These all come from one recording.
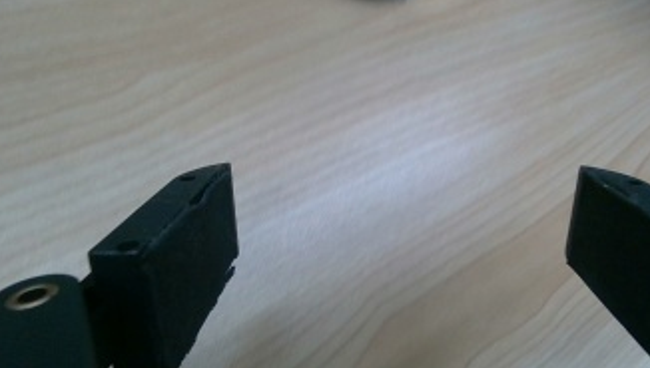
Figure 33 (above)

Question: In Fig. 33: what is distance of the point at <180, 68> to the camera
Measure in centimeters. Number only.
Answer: 16.8

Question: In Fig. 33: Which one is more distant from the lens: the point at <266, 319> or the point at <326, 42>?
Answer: point at <326, 42>

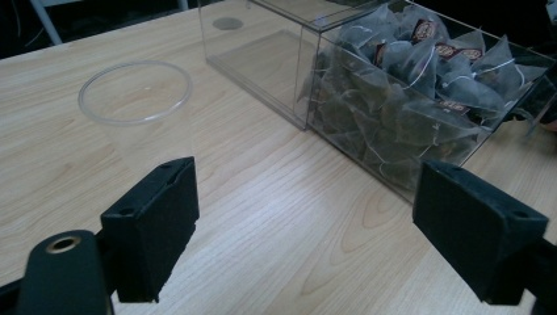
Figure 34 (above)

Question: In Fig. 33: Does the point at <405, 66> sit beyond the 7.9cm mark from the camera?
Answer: Yes

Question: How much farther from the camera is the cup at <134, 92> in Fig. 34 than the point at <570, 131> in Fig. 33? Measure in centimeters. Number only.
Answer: 5.7

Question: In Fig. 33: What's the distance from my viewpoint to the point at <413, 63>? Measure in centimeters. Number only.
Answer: 17.8

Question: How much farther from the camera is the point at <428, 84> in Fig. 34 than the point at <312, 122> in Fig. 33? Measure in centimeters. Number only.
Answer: 6.0

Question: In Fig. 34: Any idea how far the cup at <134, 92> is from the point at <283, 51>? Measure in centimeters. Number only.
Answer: 13.4

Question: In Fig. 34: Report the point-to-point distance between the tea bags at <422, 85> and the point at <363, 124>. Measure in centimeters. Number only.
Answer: 5.5

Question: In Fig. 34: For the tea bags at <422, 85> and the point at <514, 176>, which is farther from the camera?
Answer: point at <514, 176>

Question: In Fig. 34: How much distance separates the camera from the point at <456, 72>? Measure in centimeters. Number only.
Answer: 22.1

